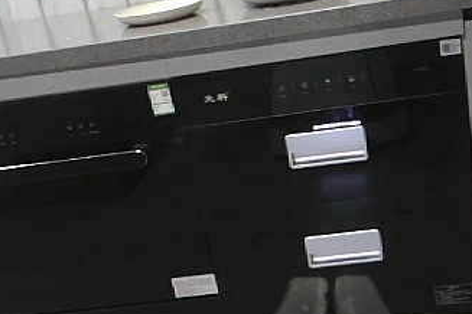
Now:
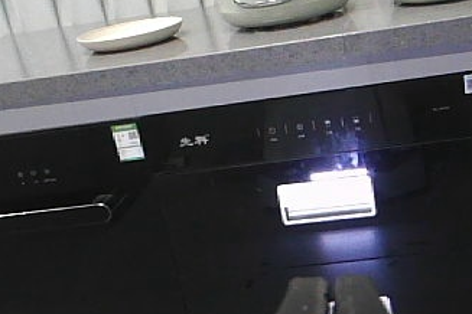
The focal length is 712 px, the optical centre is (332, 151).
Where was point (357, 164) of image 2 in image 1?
[352, 116]
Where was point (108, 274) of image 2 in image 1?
[142, 213]
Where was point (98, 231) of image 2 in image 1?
[135, 175]
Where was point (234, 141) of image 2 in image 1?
[250, 98]
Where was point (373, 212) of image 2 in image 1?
[365, 157]
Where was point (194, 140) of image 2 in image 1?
[216, 97]
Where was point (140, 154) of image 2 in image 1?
[171, 109]
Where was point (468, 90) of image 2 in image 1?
[443, 53]
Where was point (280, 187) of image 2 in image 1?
[288, 136]
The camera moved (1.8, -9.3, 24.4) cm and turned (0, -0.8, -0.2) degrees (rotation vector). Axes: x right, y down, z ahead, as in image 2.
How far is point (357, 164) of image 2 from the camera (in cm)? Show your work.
In image 1: (352, 116)
Lens distortion: small
With the camera's turn undone = (352, 116) rotated by (0, 0.8, 0.2) degrees = (362, 116)
Shift in y = 116 − 164 = -48 px
Pixels from centre = 116 − 151 = -35 px
Depth = (focal length × move down − pixels from centre × move ahead) ÷ shift = (712 × (-9.3) − (-35) × 24.4) ÷ (-48) = (-6621.6 − (-854)) ÷ (-48) = -5767.6 ÷ (-48) = 120.2 cm
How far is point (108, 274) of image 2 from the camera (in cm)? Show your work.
In image 1: (142, 213)
Lens distortion: small
With the camera's turn undone = (142, 213) rotated by (0, 0.8, 0.2) degrees = (152, 212)
Shift in y = 212 − 274 = -62 px
Pixels from centre = 212 − 151 = 61 px
Depth = (focal length × move down − pixels from centre × move ahead) ÷ shift = (712 × (-9.3) − 61 × 24.4) ÷ (-62) = (-6621.6 − 1488.4) ÷ (-62) = -8110 ÷ (-62) = 130.8 cm
